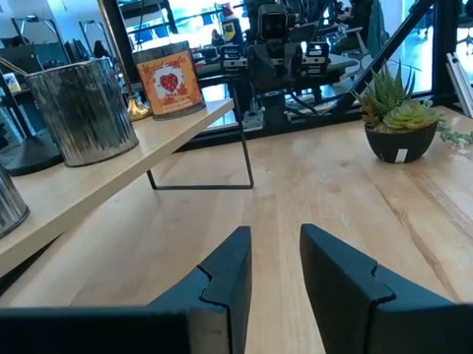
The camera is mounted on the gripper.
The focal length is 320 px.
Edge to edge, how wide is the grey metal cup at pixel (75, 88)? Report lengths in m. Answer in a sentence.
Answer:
The grey metal cup at pixel (75, 88) measures 0.071 m across.
